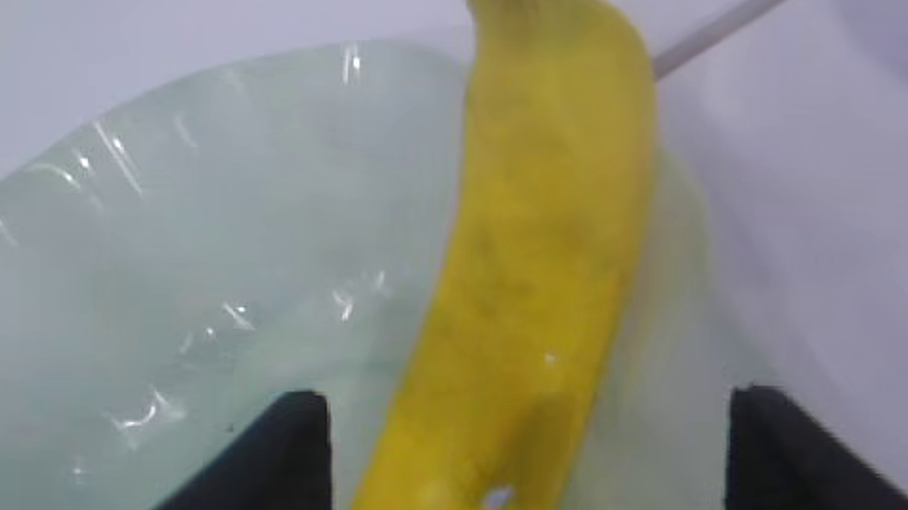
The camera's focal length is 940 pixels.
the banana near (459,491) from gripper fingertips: 2.5 inches
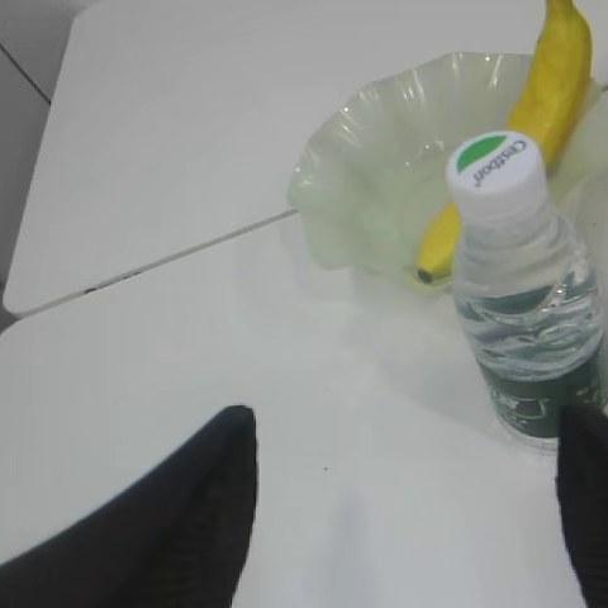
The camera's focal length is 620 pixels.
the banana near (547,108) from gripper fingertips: 12.9 inches
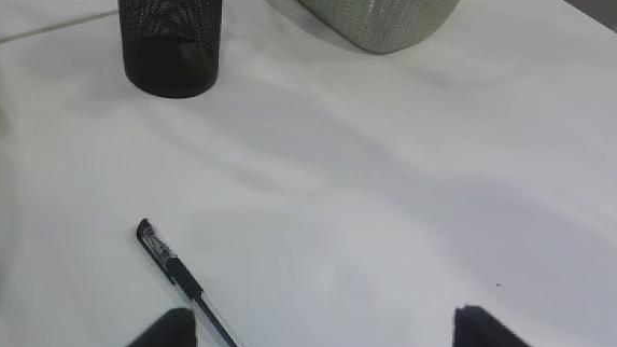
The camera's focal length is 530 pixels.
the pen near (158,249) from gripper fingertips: 10.0 inches
